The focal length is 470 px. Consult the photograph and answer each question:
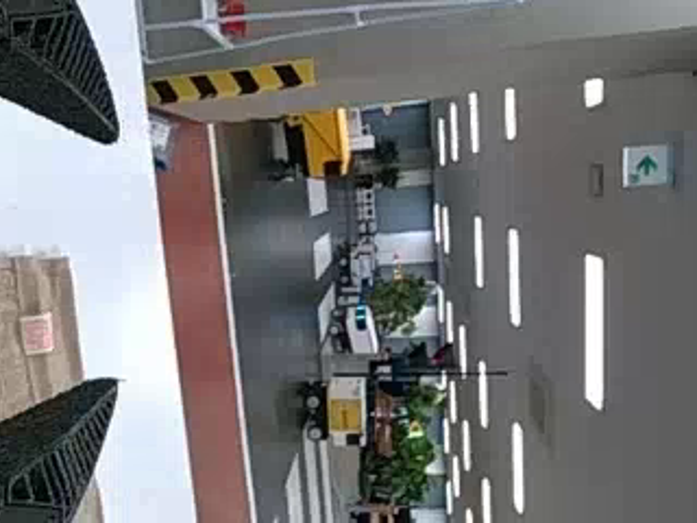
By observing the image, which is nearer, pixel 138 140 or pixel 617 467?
pixel 138 140

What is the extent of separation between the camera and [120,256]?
0.439 m

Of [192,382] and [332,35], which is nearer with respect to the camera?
[332,35]

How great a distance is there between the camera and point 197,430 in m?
2.512

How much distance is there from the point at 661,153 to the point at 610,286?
1.225m

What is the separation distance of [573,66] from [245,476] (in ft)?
10.279

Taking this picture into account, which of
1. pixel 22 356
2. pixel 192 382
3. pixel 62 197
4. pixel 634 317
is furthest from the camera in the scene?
pixel 634 317

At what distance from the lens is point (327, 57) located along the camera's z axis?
1937mm

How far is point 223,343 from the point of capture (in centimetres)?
298.6

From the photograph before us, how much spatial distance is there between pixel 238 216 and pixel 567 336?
3.273 m

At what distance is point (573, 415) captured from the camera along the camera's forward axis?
453.8 centimetres

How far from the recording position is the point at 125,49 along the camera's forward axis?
46.1cm

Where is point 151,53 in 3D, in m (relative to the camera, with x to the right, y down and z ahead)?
(-0.854, -0.902, 1.958)

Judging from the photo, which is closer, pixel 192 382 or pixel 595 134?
pixel 192 382

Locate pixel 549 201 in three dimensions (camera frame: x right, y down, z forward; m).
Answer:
(1.982, -0.595, 4.865)

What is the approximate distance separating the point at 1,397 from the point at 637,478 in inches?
160.82

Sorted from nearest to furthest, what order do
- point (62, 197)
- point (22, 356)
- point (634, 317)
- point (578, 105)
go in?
point (22, 356), point (62, 197), point (634, 317), point (578, 105)

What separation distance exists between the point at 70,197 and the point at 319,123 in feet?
13.869

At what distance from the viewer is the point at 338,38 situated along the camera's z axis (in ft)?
6.273

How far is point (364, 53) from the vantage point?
192.1 centimetres

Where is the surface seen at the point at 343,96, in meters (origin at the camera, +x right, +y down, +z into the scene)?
(-0.032, -0.823, 2.361)

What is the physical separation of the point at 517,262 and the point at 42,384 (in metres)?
6.263

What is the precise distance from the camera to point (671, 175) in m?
2.767
